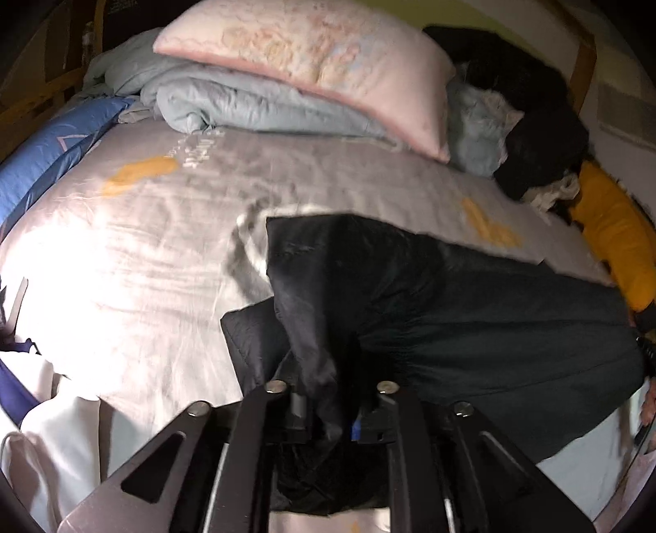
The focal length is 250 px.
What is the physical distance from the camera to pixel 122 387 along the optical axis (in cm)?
13.6

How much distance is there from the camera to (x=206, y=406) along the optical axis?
0.066 metres

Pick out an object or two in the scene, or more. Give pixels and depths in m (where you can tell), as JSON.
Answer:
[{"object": "large black quilted jacket", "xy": [472, 312]}, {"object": "grey bedsheet", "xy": [164, 245], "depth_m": 0.228}, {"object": "pale blue duvet", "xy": [246, 106], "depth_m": 0.394}, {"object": "pink pillow", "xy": [320, 69], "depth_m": 0.358}]

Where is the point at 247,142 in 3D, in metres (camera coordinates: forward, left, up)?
(0.401, 0.142, 0.238)

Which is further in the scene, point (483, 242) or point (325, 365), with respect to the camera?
point (483, 242)

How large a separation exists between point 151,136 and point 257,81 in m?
0.256

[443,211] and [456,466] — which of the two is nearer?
[456,466]

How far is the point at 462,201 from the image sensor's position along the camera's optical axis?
1.249 feet

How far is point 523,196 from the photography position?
471 mm

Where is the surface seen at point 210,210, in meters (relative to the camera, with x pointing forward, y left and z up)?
(0.273, 0.136, 0.074)

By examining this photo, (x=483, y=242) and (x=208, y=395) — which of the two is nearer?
(x=208, y=395)

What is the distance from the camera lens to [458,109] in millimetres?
490

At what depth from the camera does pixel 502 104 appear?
0.477m

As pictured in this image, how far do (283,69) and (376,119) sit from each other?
0.682 feet

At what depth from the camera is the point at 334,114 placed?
434 mm

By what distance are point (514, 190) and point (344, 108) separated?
0.422 meters

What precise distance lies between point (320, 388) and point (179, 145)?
1.587 ft

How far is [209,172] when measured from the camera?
32.7 cm
